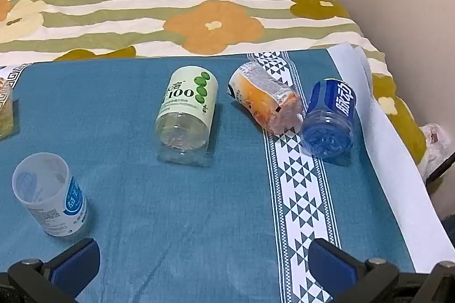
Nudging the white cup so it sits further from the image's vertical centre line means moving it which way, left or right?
left
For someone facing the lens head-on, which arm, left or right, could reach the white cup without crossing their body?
right
